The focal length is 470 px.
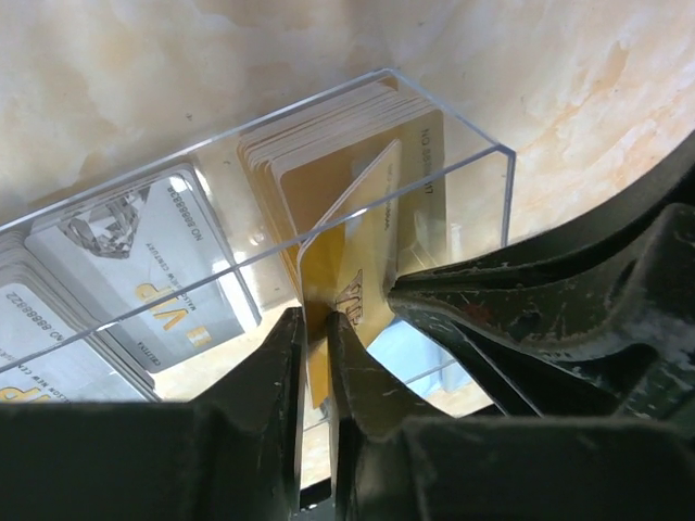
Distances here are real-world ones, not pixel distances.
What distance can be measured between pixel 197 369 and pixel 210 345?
2.9 cm

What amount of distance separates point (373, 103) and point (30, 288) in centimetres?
11.7

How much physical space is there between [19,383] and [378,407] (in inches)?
5.25

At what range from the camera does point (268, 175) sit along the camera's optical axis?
141 millimetres

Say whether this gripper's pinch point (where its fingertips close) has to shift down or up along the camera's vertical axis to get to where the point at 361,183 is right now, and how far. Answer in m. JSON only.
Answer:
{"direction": "up", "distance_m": 0.041}

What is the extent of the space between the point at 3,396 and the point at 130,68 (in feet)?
0.377

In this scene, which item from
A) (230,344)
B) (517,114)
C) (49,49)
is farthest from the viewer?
(230,344)

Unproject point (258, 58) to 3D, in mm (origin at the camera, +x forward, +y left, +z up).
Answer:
(142, 27, 62)

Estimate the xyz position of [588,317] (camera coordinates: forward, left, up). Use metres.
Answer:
(0.081, -0.040, -0.010)

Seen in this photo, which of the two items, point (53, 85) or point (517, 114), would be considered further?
point (517, 114)

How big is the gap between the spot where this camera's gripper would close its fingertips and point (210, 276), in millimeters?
54

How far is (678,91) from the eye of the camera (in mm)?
232

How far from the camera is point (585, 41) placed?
190 mm

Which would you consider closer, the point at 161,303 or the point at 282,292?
the point at 161,303

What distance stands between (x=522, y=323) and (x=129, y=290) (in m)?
0.132

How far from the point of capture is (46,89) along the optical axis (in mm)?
123

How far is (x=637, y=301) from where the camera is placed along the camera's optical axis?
0.066 meters

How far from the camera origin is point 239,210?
0.573 ft

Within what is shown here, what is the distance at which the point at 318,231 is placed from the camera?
0.129 metres

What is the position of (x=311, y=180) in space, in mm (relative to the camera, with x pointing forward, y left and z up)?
(137, 11, 23)

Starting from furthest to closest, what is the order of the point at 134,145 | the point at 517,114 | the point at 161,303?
the point at 517,114 → the point at 161,303 → the point at 134,145

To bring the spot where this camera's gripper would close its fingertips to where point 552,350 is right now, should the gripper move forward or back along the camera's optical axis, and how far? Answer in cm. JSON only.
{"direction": "back", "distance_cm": 6.1}

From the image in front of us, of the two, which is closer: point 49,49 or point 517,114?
point 49,49

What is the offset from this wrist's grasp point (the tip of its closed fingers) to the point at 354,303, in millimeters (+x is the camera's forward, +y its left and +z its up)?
(8, -13, 5)

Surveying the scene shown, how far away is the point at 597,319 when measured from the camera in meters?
0.077

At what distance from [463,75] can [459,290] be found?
0.283 ft

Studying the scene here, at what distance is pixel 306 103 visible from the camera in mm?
157
